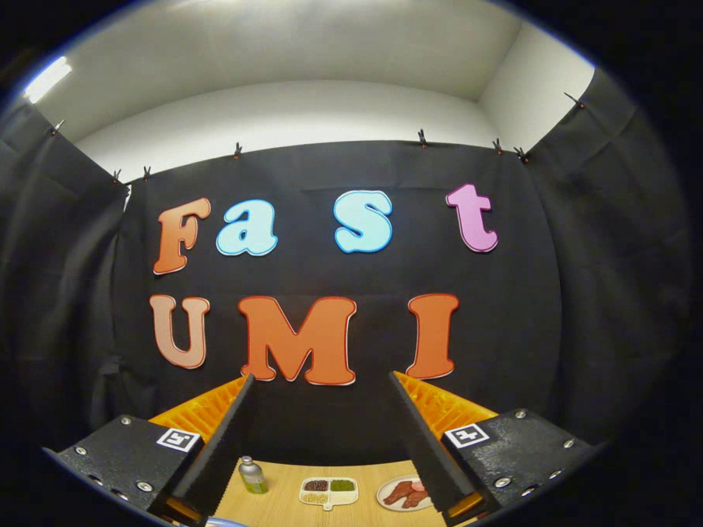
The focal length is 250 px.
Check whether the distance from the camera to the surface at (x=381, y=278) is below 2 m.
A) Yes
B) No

A

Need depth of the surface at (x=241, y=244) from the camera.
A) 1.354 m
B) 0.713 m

B

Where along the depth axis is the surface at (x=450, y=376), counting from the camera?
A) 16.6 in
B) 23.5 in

B

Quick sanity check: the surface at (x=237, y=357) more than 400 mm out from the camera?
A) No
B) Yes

B

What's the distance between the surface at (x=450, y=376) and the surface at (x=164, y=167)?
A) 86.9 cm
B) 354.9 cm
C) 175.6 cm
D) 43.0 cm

C

